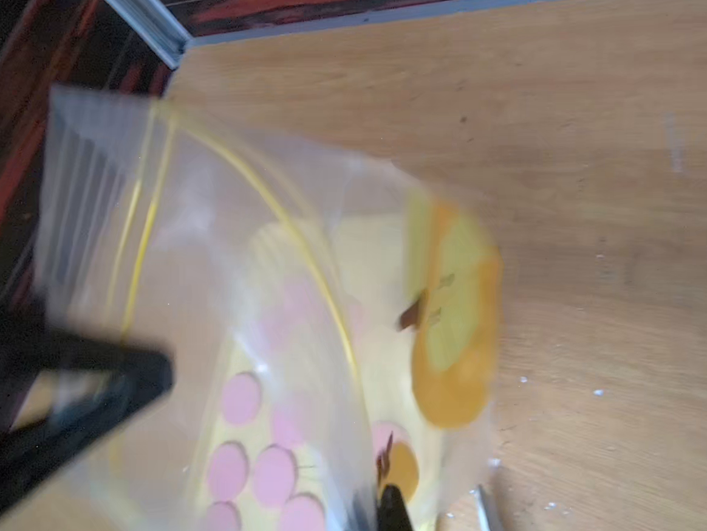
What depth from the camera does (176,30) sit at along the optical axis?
0.626 meters

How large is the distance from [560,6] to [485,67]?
0.082m

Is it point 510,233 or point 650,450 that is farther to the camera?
point 510,233

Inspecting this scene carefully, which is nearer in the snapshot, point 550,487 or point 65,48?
point 550,487

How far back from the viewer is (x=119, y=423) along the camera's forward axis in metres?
0.133

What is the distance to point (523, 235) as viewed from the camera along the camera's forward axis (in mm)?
315

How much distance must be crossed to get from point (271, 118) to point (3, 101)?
330mm

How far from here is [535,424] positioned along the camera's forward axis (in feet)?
0.880

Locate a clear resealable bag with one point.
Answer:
[220, 242]

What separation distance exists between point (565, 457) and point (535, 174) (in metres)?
0.199

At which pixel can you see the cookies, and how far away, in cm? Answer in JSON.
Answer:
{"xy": [276, 478], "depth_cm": 33.2}

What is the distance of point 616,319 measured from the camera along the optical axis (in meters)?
0.268

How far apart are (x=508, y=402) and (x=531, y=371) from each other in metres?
0.026

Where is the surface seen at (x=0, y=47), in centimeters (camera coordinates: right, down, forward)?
(-41.9, -24.0, 50.9)

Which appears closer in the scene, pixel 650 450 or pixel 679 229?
pixel 650 450

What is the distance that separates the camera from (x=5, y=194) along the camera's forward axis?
53.0 cm

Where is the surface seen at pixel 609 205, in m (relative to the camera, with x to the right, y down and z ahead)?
(0.190, -0.041, 0.296)

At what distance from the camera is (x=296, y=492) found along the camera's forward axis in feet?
1.052

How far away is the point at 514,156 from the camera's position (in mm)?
342
